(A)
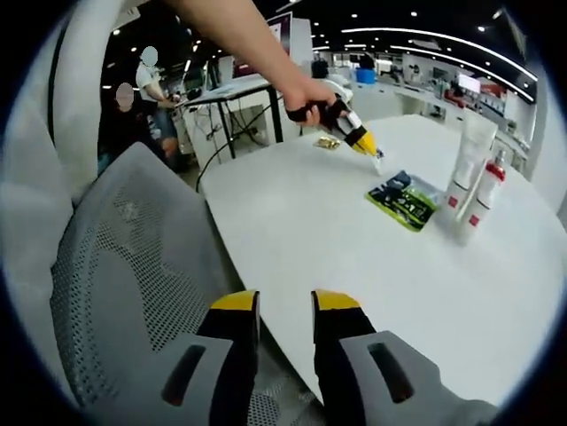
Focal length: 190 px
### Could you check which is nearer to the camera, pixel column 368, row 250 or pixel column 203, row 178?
pixel column 368, row 250

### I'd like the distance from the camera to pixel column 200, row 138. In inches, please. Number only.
61.8

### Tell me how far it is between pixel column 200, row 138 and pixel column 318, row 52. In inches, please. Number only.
166.1

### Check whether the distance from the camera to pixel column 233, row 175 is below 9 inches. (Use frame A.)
no

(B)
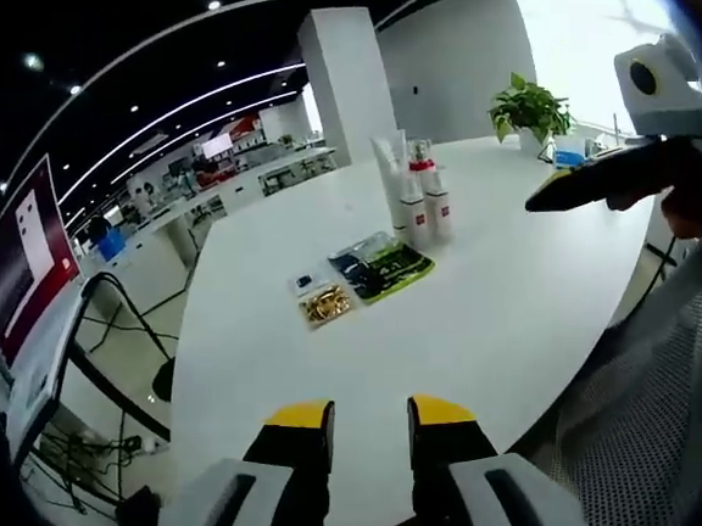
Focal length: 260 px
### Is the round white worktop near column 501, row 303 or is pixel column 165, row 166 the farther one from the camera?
pixel column 165, row 166

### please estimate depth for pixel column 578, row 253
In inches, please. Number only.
11.0

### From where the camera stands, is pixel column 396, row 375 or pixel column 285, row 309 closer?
pixel column 396, row 375

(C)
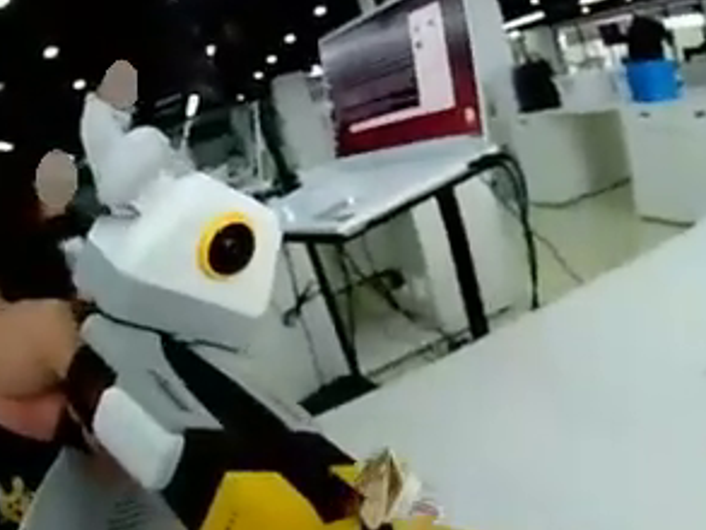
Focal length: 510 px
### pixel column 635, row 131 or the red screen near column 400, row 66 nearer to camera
red screen near column 400, row 66

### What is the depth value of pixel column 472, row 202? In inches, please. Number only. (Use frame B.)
19.8

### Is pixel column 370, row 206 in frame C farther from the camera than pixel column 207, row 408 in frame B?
yes

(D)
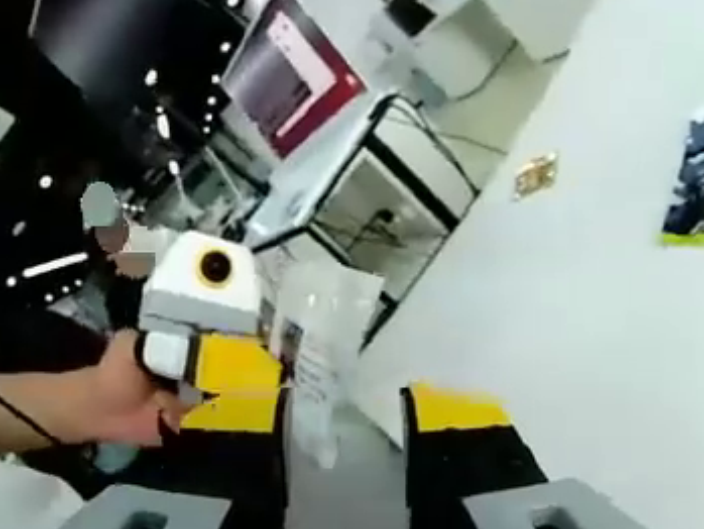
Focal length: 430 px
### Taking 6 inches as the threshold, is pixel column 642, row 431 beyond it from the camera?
yes

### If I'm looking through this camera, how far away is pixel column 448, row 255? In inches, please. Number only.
20.9

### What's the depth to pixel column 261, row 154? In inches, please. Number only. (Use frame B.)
154.0

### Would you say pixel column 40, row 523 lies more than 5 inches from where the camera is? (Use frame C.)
yes

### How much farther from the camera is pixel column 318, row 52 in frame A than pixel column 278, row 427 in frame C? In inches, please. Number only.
130.8

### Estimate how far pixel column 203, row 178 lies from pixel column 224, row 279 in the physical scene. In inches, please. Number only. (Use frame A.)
10.7

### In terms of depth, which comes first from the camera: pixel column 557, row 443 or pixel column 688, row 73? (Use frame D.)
pixel column 557, row 443

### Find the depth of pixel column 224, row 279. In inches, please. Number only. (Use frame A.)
8.8

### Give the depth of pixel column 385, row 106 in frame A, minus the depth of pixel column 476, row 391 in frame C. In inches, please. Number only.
63.3

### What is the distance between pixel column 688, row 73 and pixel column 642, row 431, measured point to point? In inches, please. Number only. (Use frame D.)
15.9

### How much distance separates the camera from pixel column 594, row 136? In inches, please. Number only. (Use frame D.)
17.2

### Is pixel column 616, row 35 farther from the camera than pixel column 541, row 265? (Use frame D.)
yes

